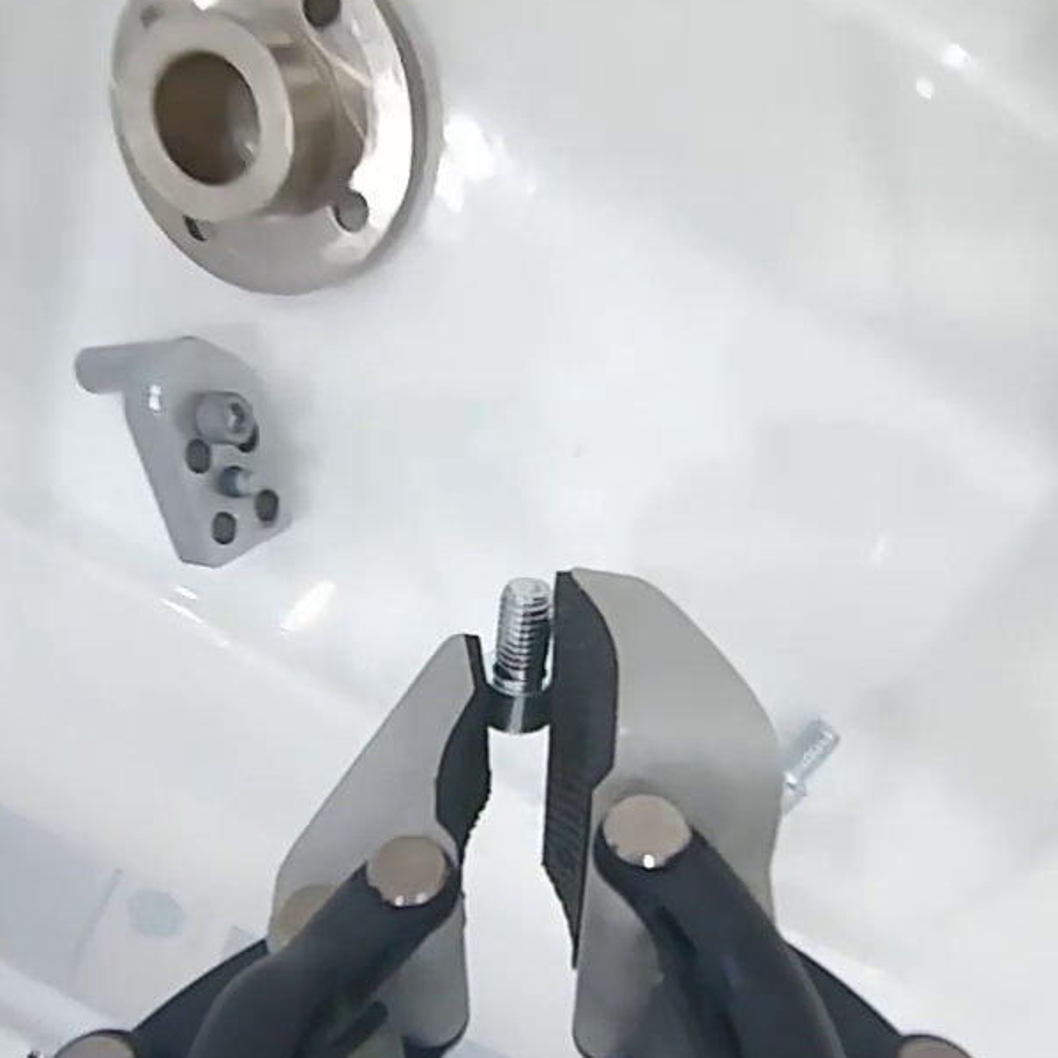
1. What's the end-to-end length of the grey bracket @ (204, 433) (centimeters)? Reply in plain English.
Best guess, 4.8 centimeters.
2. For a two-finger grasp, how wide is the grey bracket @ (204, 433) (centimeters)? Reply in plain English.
I'd put it at 2.9 centimeters.
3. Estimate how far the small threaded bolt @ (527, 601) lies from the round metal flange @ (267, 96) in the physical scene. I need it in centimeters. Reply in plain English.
About 9.6 centimeters apart.
